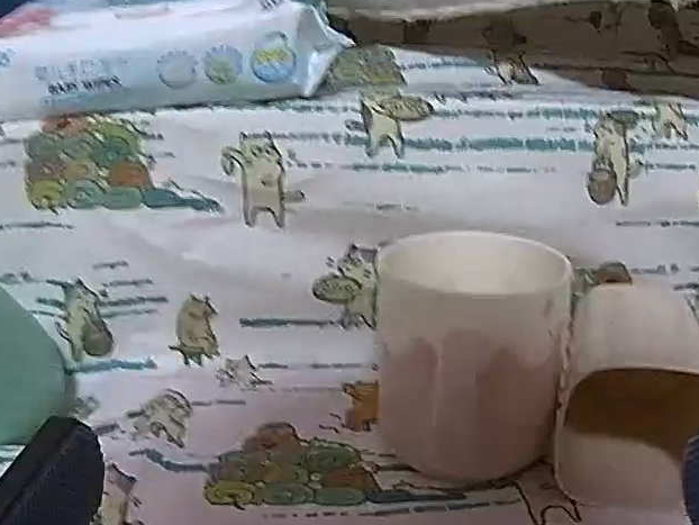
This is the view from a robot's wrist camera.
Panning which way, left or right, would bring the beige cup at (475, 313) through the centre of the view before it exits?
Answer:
right
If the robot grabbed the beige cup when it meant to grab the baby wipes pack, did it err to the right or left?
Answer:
right
